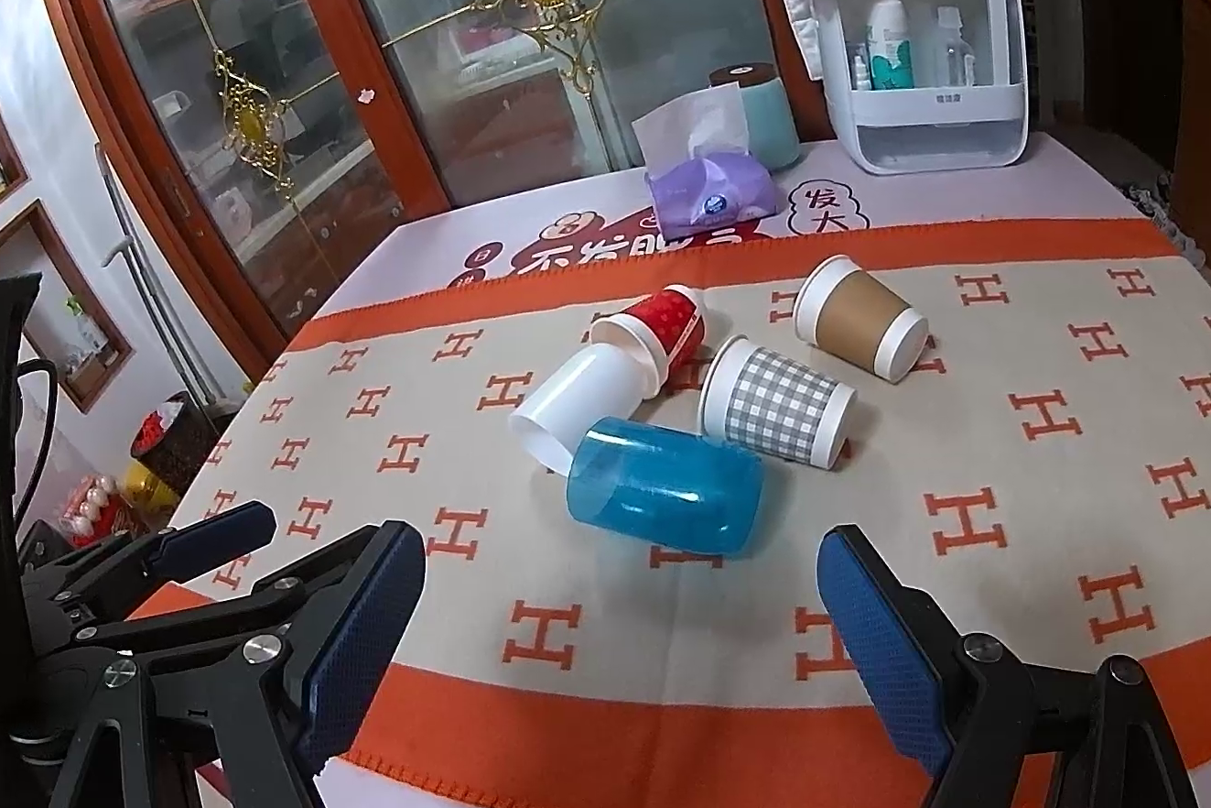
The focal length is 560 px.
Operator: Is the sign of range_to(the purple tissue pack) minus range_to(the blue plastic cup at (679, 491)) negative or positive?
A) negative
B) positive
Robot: B
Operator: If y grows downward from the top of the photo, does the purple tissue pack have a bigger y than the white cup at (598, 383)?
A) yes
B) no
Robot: B
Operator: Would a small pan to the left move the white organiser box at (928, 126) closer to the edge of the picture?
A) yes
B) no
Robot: A
